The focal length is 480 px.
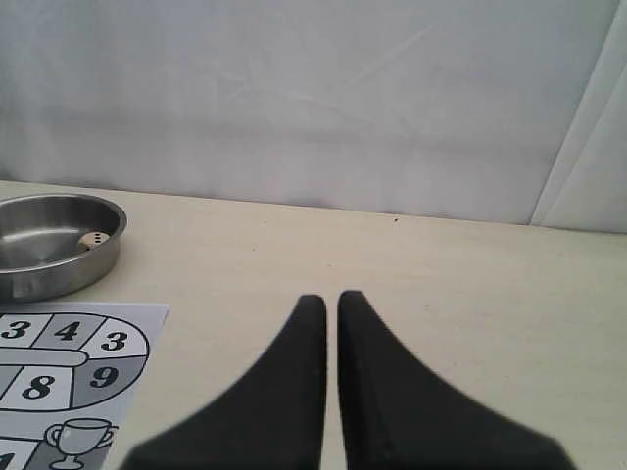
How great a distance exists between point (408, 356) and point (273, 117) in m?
0.611

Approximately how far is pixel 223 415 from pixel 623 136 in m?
0.738

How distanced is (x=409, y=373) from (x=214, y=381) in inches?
13.74

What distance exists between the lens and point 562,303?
535 millimetres

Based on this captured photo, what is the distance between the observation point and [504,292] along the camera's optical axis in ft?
1.785

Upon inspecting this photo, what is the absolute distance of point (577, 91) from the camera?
24.83 inches

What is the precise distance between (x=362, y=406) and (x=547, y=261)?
0.623 metres

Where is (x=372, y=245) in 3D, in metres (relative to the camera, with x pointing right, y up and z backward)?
(0.078, -0.038, -0.623)

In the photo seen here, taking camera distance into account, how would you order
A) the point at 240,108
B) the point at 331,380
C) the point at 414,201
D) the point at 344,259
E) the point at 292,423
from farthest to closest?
the point at 414,201 > the point at 240,108 > the point at 344,259 > the point at 331,380 > the point at 292,423

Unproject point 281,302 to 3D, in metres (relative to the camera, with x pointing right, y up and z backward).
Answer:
(-0.032, -0.089, -0.497)

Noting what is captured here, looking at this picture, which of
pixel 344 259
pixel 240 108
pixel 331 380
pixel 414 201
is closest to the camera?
pixel 331 380

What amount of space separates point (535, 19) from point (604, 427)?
463 millimetres

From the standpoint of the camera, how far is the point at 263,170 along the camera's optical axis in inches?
27.83

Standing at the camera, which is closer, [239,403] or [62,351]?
[239,403]

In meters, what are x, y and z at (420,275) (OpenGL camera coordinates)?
(0.126, -0.069, -0.564)

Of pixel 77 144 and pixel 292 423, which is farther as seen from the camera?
pixel 77 144

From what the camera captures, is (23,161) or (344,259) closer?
(344,259)

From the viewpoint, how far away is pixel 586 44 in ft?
1.985

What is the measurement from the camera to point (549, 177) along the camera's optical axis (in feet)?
2.249

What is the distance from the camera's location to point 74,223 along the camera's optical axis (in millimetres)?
594

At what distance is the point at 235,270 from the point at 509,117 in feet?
1.363

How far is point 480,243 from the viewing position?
0.652 m

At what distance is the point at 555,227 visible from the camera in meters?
0.717
